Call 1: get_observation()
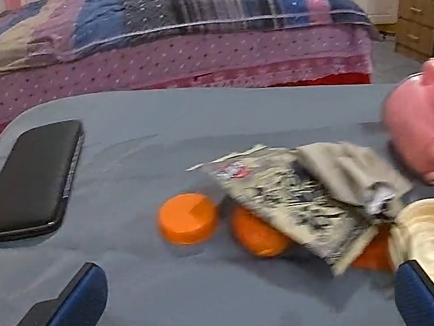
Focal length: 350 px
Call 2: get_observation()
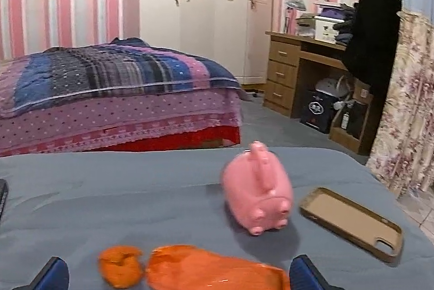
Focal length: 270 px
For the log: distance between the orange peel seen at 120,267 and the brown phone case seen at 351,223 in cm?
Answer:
28.6
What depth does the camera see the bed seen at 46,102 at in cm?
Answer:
91.9
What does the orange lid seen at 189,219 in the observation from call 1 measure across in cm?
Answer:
4.1
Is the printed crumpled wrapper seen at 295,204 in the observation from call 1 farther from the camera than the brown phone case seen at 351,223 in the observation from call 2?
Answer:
no
